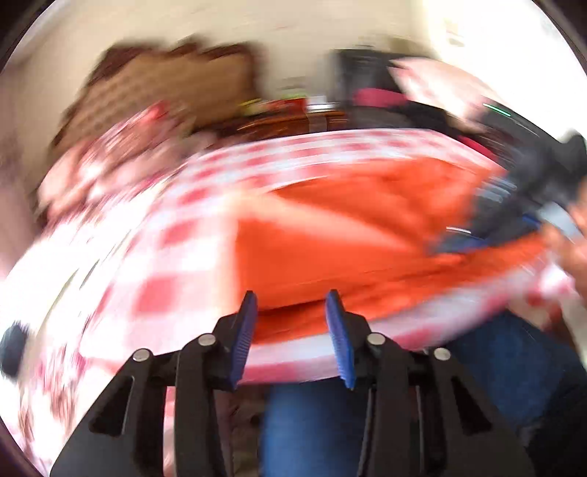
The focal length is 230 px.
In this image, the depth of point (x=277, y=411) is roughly 20 cm.
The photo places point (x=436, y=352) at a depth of 6 cm.
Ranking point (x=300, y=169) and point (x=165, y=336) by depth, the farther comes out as point (x=300, y=169).
